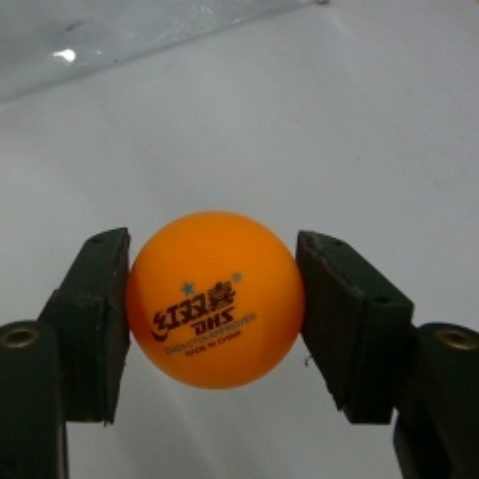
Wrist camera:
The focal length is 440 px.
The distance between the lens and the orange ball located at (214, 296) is 7 cm.
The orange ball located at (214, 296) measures 3 cm across.
